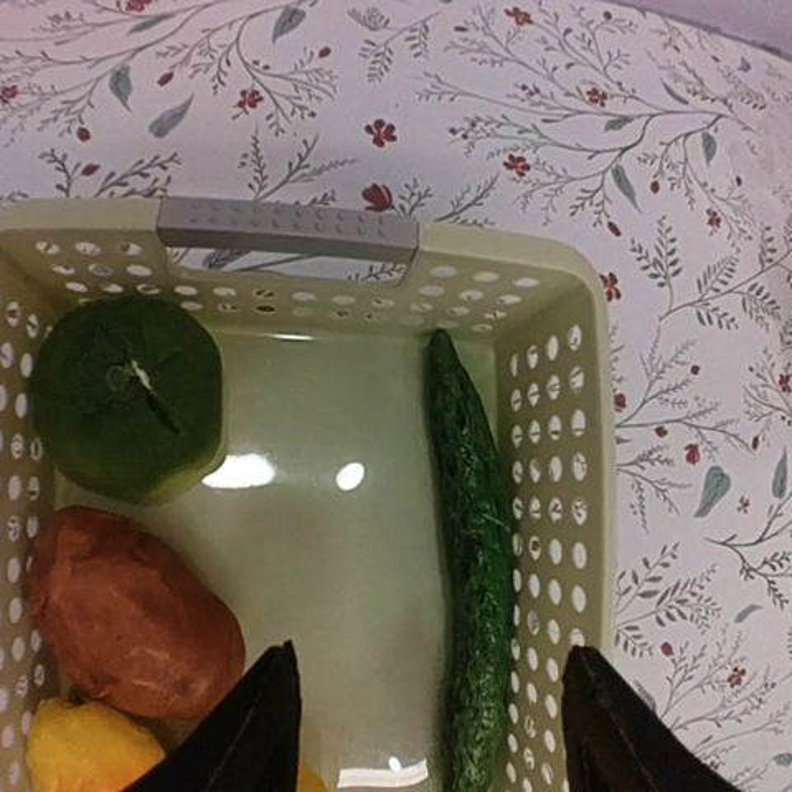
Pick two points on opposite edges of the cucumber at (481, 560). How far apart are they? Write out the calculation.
Actual size ≈ 2.7 cm
Edge pixels: (445, 562), (513, 559)
Apparent size = √((513 - 445)² + (562 - 559)²) = 68 px
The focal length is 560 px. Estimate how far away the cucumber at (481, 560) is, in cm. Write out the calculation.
Depth = focal length · actual size / apparent size = 560 · 2.7 / 68 = 22.2 cm
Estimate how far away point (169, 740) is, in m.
0.178
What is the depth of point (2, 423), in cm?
15.4
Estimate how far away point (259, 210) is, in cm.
15.5
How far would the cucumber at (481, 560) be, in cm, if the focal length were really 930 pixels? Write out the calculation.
Depth = focal length · actual size / apparent size = 930 · 2.7 / 68 = 36.9 cm
